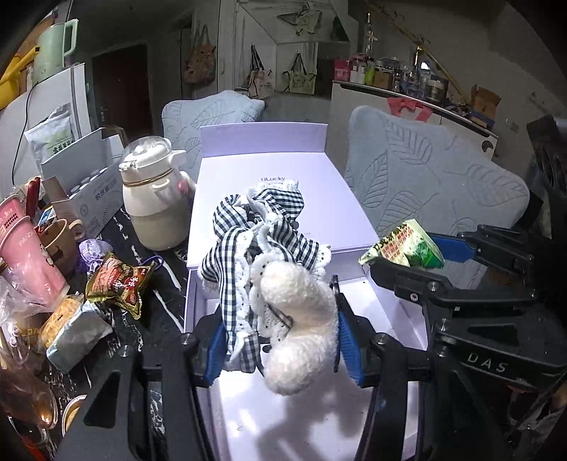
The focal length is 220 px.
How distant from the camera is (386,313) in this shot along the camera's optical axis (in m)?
0.23

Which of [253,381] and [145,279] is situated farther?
[145,279]

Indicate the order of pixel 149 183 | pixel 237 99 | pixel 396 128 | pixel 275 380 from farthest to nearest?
pixel 237 99, pixel 396 128, pixel 149 183, pixel 275 380

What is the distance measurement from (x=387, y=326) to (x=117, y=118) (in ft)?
12.34

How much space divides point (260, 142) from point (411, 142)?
317mm

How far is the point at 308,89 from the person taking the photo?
1.92m

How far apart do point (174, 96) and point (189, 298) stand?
10.343ft

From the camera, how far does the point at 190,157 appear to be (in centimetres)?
50.7

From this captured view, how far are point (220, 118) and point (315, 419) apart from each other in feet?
1.83

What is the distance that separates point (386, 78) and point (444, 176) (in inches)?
46.32

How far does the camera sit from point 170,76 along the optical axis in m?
2.02

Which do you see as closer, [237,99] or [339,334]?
[339,334]

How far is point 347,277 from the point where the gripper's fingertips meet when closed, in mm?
157

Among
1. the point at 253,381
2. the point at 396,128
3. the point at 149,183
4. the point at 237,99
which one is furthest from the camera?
the point at 237,99

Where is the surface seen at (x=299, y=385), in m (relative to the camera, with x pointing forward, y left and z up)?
(0.069, -0.007, -0.055)

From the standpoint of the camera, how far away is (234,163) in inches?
12.88

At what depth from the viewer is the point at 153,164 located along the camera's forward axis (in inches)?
8.75

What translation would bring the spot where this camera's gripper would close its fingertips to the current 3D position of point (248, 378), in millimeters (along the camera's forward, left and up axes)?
(45, 32, -97)

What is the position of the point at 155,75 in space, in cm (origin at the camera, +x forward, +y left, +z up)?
(212.1, 189.1, 244.3)

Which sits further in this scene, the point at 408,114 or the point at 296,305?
the point at 408,114

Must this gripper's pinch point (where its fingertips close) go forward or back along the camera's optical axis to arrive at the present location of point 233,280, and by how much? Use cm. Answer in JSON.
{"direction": "back", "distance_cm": 4.1}

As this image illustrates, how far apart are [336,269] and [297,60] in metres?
2.37

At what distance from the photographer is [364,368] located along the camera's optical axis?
0.207 feet

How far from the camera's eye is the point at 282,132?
13.35 inches

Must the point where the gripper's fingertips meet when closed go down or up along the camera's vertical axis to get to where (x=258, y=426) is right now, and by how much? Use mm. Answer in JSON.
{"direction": "down", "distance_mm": 130}

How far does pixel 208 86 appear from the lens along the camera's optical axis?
4.988ft

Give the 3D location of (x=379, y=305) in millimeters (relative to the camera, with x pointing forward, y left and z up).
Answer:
(243, -120, -82)
